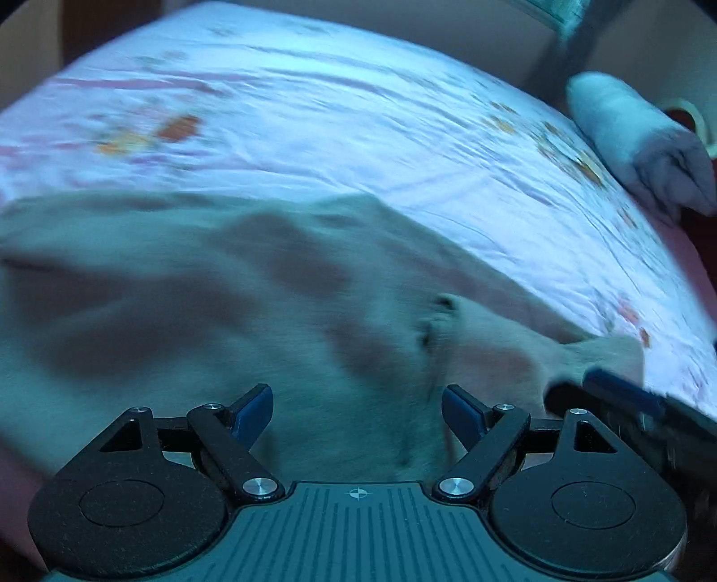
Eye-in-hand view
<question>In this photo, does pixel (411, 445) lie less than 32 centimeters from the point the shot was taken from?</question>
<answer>Yes.</answer>
